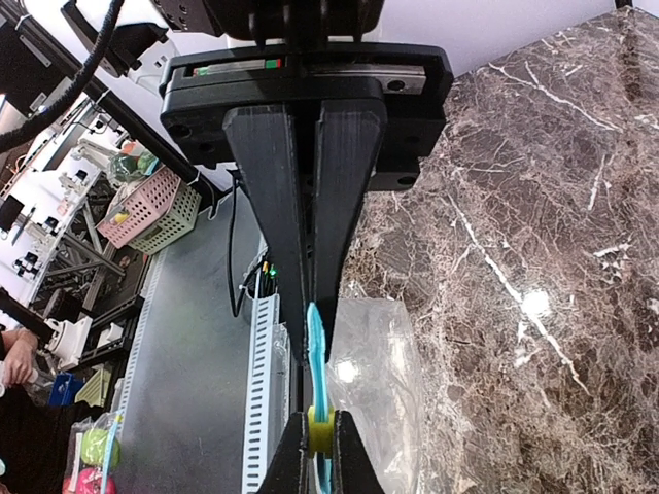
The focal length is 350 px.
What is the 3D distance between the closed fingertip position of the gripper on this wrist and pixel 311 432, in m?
0.005

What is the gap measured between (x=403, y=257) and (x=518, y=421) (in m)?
0.225

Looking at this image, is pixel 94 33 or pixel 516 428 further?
pixel 94 33

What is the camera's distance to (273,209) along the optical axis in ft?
0.322

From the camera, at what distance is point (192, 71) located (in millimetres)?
105

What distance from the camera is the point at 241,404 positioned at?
0.416 m

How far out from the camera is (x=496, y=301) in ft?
1.011

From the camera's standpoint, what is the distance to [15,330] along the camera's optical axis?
70.1 cm

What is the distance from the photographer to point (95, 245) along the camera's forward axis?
314.5 centimetres

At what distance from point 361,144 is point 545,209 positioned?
0.322 m

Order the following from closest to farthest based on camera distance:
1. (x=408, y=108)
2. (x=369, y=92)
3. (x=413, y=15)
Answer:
(x=369, y=92), (x=408, y=108), (x=413, y=15)

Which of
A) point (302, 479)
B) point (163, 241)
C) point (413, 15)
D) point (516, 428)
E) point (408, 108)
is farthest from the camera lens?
point (163, 241)

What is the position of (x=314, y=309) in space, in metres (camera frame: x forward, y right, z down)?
(0.099, -0.001, 0.017)

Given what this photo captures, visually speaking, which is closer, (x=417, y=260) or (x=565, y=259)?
(x=565, y=259)

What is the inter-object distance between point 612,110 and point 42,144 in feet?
14.158

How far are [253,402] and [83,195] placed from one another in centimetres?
351.8

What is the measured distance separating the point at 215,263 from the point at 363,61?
0.586 metres

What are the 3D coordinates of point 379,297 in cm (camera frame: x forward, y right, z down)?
(39.3, 6.7, 5.6)

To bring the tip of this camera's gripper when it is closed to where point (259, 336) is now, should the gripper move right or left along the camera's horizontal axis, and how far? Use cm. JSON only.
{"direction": "left", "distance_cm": 8.1}

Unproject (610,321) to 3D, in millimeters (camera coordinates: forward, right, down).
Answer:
(227, 249, 63)

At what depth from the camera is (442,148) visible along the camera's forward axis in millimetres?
467

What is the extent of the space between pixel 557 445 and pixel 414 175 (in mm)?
245

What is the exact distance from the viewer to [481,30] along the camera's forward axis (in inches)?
19.67

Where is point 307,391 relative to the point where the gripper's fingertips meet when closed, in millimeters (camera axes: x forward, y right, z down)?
(282, -14, 110)

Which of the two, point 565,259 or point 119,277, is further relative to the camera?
point 119,277

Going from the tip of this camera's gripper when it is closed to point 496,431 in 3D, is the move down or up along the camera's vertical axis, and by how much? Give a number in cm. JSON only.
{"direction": "down", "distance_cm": 10.1}

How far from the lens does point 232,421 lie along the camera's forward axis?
16.04 inches
